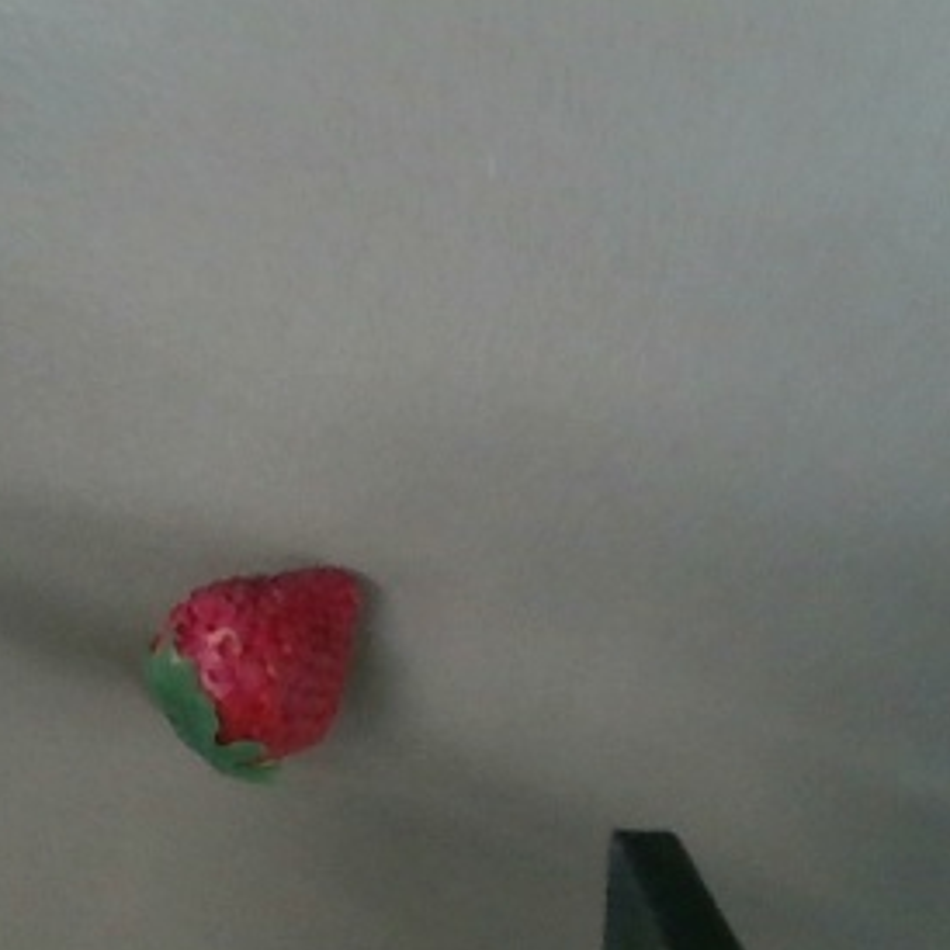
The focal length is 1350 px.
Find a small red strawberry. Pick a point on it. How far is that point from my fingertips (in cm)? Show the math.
Where the fingertips would meet: pixel (214, 904), depth: about 16.4 cm
Small red strawberry: pixel (254, 657), depth: about 20.5 cm
Ahead = object depth - fingertip depth = 20.5 - 16.4 = 4.1 cm
Right of the fingertips: about 0.4 cm
Down from the fingertips: about -2.2 cm
Distance = sqrt(ahead^2 + right^2 + down^2) = sqrt(4.1^2 + 0.4^2 + (-2.2)^2) = 4.7 cm
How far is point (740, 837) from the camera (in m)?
0.235
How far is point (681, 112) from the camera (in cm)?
21.5
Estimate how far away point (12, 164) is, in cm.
22.1
